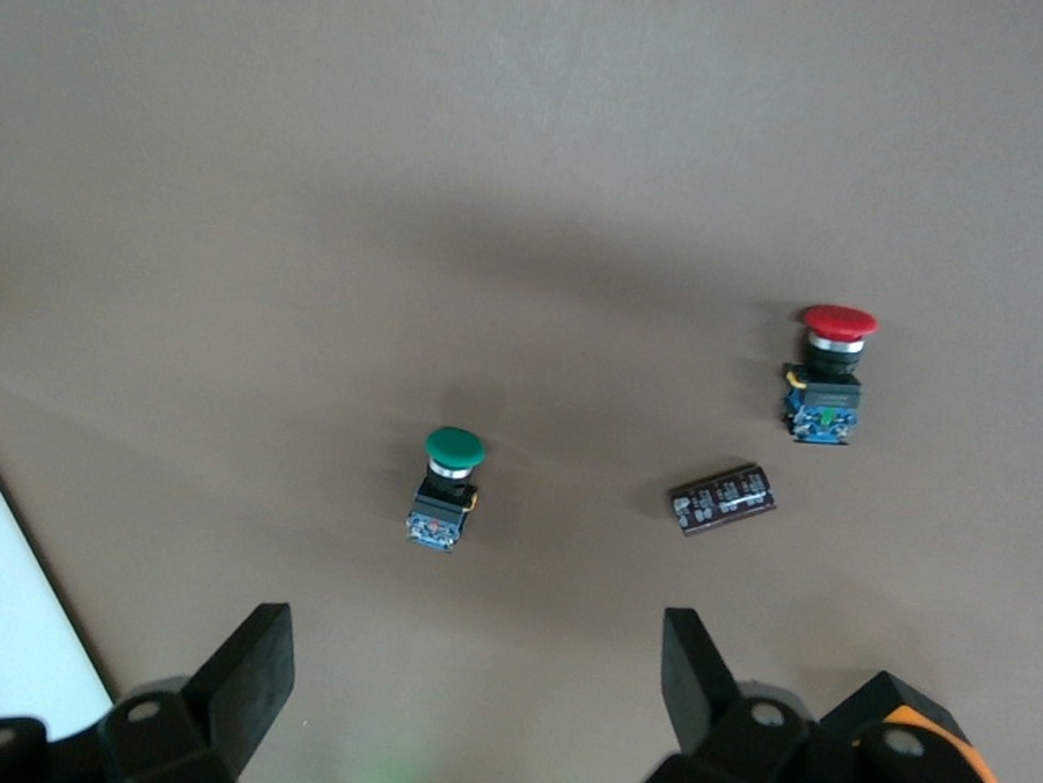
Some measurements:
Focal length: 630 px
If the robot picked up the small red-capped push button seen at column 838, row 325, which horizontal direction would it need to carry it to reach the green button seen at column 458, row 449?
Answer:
left
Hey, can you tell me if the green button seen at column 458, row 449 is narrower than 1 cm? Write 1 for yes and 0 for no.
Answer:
0
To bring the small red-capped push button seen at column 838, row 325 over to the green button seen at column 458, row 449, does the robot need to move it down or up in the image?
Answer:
down
